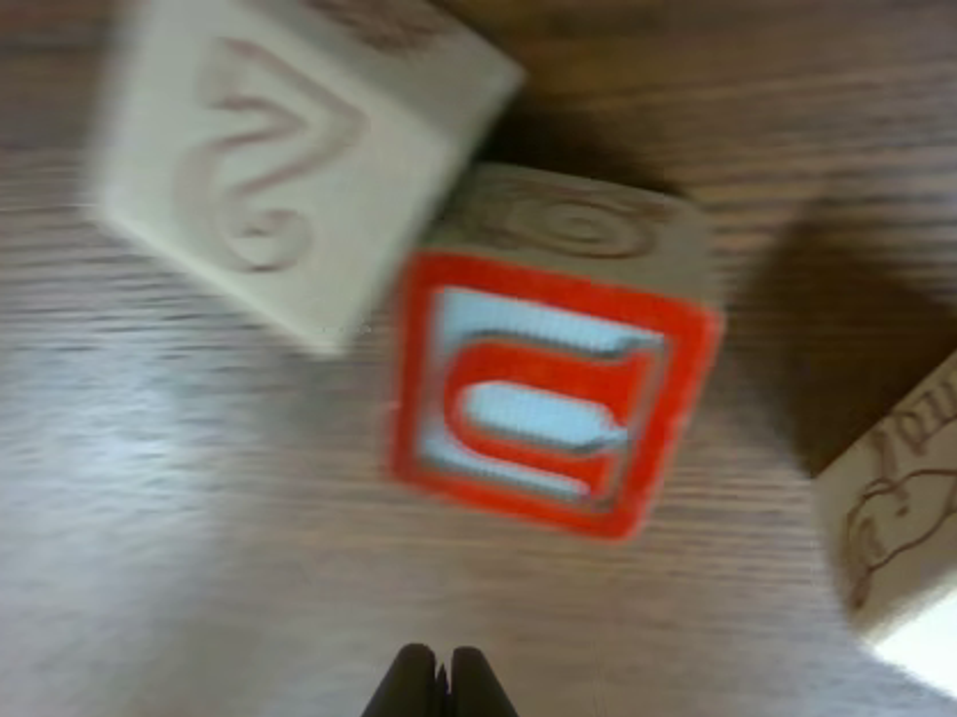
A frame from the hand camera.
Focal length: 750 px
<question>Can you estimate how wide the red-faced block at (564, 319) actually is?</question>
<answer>About 1.2 inches</answer>
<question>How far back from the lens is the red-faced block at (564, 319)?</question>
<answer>About 2.8 inches</answer>
